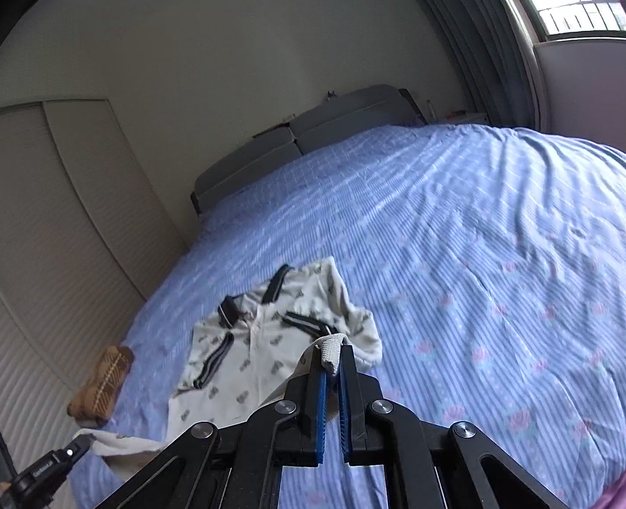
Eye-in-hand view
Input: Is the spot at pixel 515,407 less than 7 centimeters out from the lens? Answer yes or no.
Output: no
